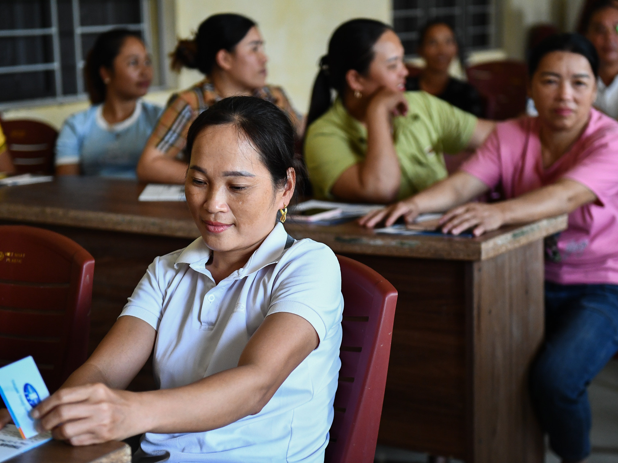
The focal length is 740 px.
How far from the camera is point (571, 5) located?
911 cm

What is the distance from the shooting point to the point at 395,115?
7.97 feet

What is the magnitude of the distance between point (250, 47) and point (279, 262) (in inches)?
71.6

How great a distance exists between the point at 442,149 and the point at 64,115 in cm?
268

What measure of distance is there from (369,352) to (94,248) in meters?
1.31

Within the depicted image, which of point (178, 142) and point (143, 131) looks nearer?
point (178, 142)

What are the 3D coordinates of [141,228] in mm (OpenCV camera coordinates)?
(-472, -10, 2084)

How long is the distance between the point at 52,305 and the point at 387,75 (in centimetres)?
140

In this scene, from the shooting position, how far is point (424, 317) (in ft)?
6.05

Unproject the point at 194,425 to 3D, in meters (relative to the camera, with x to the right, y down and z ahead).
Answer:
(-0.16, 0.27, 1.01)

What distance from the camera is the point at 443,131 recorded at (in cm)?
261

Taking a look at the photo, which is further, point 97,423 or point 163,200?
point 163,200

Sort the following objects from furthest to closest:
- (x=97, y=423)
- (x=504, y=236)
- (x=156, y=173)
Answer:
1. (x=156, y=173)
2. (x=504, y=236)
3. (x=97, y=423)

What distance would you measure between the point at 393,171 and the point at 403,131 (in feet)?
0.77

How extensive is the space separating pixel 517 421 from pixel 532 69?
1027 millimetres

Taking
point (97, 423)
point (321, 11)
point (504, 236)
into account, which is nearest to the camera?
point (97, 423)

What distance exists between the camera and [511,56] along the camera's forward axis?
8433mm

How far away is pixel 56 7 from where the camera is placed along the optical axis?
4.38 m

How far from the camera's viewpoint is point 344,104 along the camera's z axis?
2.55 meters

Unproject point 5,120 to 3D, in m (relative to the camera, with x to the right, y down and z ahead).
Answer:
(-1.49, -0.55, 3.66)

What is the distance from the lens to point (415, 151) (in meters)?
2.51

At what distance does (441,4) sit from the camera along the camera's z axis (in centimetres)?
767

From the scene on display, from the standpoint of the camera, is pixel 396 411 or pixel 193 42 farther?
pixel 193 42
